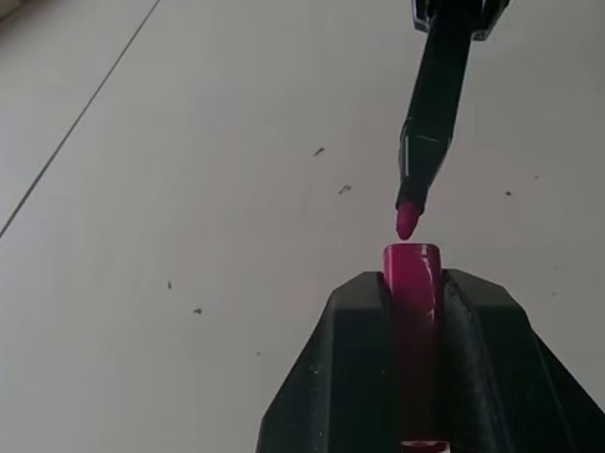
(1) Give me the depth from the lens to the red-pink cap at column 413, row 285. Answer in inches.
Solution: roughly 3.6 inches
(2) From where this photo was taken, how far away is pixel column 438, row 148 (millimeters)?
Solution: roughly 121 millimeters
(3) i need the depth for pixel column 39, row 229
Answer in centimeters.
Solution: roughly 26.8 centimeters
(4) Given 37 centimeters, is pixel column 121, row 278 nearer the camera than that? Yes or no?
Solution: yes
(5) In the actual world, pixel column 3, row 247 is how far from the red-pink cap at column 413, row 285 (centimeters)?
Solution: roughly 22.9 centimeters
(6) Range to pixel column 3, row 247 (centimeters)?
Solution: roughly 26.6 centimeters
